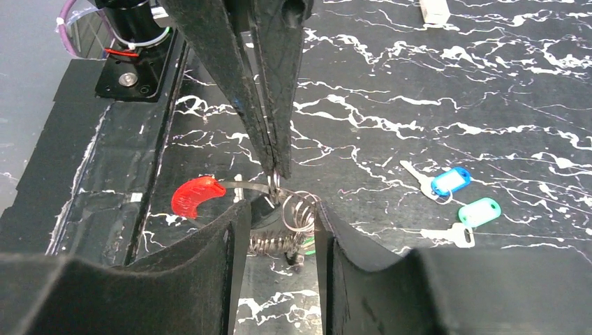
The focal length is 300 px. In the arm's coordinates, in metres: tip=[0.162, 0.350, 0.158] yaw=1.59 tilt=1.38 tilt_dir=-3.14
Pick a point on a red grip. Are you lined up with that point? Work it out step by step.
Red grip: at (202, 188)
Where the gripper would land if lowered vertically: (275, 265)
Gap right in the image ≈ -0.045 m
Gap up in the image ≈ 0.020 m
Image right, in the arm's axes = (cos(yaw), sin(yaw)) = (cos(1.59), sin(1.59)) = (-0.019, 1.000)
Image up, in the arm's axes = (-sin(yaw), cos(yaw)) = (-1.000, -0.019)
Move = gap right · image right + gap up · image up = -0.045 · (-0.019, 1.000) + 0.020 · (-1.000, -0.019) = (-0.019, -0.045) m
Goal = tip + move = (0.162, 0.350) + (-0.019, -0.045) = (0.143, 0.305) m
Length of the move = √((-0.019)² + (-0.045)²) = 0.049 m
Lined up (within 0.02 m)? 0.049 ≥ 0.02, so no
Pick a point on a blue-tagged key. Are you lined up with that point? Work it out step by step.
Blue-tagged key: at (453, 179)
Where the gripper would land if lowered vertically: (275, 265)
Gap right in the image ≈ 0.186 m
Gap up in the image ≈ 0.086 m
Image right, in the arm's axes = (cos(yaw), sin(yaw)) = (cos(1.59), sin(1.59)) = (-0.019, 1.000)
Image up, in the arm's axes = (-sin(yaw), cos(yaw)) = (-1.000, -0.019)
Move = gap right · image right + gap up · image up = 0.186 · (-0.019, 1.000) + 0.086 · (-1.000, -0.019) = (-0.090, 0.184) m
Goal = tip + move = (0.162, 0.350) + (-0.090, 0.184) = (0.072, 0.534) m
Length of the move = √((-0.090)² + 0.184²) = 0.205 m
Lined up (within 0.02 m)? 0.205 ≥ 0.02, so no
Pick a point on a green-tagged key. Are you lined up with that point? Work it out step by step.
Green-tagged key: at (482, 211)
Where the gripper would land if lowered vertically: (275, 265)
Gap right in the image ≈ 0.208 m
Gap up in the image ≈ 0.052 m
Image right, in the arm's axes = (cos(yaw), sin(yaw)) = (cos(1.59), sin(1.59)) = (-0.019, 1.000)
Image up, in the arm's axes = (-sin(yaw), cos(yaw)) = (-1.000, -0.019)
Move = gap right · image right + gap up · image up = 0.208 · (-0.019, 1.000) + 0.052 · (-1.000, -0.019) = (-0.056, 0.207) m
Goal = tip + move = (0.162, 0.350) + (-0.056, 0.207) = (0.106, 0.557) m
Length of the move = √((-0.056)² + 0.207²) = 0.214 m
Lined up (within 0.02 m)? 0.214 ≥ 0.02, so no
